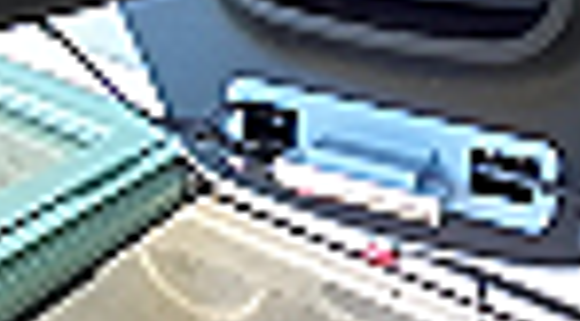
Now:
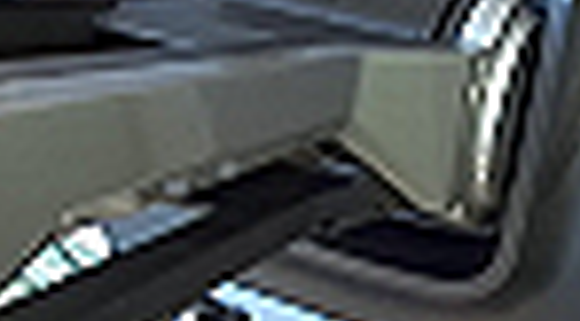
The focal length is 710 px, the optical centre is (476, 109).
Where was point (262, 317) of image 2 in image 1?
[309, 112]
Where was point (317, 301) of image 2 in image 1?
[365, 90]
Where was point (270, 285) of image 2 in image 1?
[316, 82]
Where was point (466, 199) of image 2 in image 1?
out of view
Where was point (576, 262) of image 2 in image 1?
out of view
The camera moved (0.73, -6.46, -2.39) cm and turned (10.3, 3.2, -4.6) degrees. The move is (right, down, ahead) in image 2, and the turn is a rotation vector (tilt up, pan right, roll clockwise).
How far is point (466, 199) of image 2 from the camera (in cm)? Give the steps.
Same point in image 1: out of view, so can't triangulate
Depth by eye ≈ 34.5 cm
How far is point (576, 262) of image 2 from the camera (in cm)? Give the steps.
Same point in image 1: out of view, so can't triangulate
Depth by eye ≈ 38.7 cm
